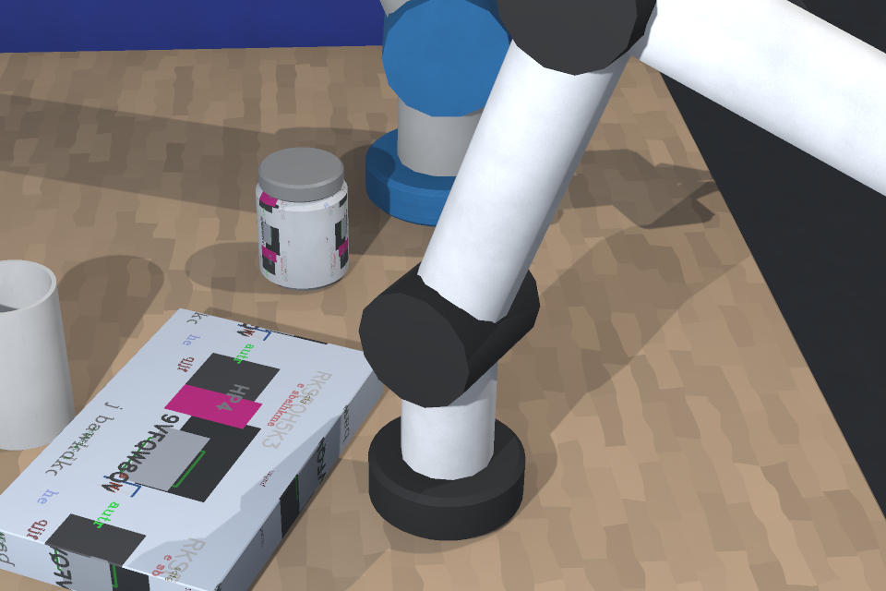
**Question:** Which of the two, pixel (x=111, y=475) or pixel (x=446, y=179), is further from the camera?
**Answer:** pixel (x=446, y=179)

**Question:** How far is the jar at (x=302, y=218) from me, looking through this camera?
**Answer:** 1.124 meters

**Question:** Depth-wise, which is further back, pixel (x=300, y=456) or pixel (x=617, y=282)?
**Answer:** pixel (x=617, y=282)

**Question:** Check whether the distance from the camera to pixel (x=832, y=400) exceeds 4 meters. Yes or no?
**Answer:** no

